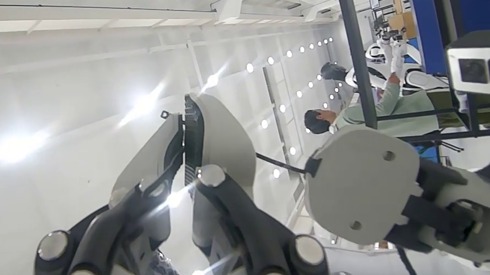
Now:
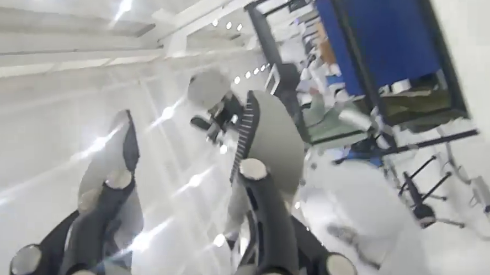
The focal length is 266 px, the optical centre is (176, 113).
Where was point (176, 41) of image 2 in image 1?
[230, 6]
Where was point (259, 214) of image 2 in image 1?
on the gripper
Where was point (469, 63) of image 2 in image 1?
out of view
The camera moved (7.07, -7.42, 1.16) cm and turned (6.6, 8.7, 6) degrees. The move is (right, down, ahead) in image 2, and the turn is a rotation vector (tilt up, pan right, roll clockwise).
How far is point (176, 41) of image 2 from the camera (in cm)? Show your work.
Same point in image 1: (230, 6)
Lens distortion: small
Without the rotation = (230, 6) rotated by (-6.6, -8.7, -6) degrees = (178, 39)
Parallax in x = 178 − 176 = 2 px, too small to triangulate
Depth by eye ≈ 633.2 cm
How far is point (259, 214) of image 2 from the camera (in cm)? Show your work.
Same point in image 1: it moves with the camera, so can't triangulate
Depth by eye ≈ 7.6 cm
